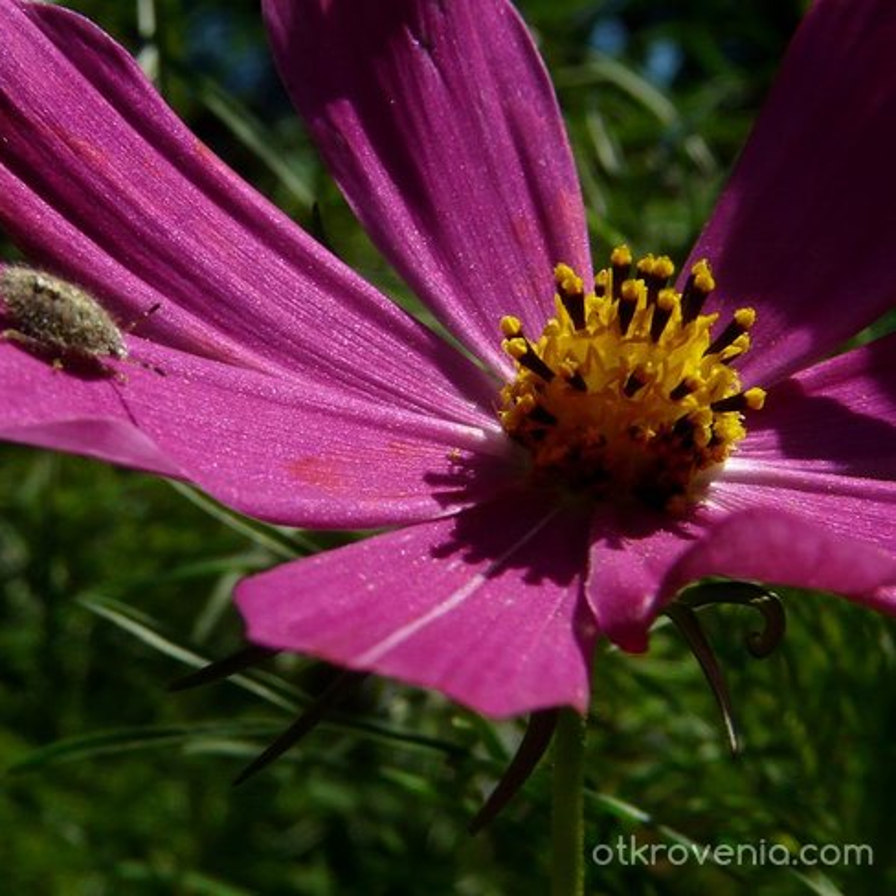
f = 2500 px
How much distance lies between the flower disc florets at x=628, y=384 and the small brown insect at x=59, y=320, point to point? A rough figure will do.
about 3 cm

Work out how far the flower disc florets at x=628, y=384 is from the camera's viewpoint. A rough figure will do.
about 13 cm

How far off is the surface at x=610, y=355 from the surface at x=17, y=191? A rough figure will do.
about 3 cm

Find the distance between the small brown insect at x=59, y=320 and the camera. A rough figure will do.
about 11 cm

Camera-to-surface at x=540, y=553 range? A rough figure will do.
about 12 cm

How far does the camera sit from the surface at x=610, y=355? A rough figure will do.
about 13 cm

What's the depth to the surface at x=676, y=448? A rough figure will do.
about 13 cm

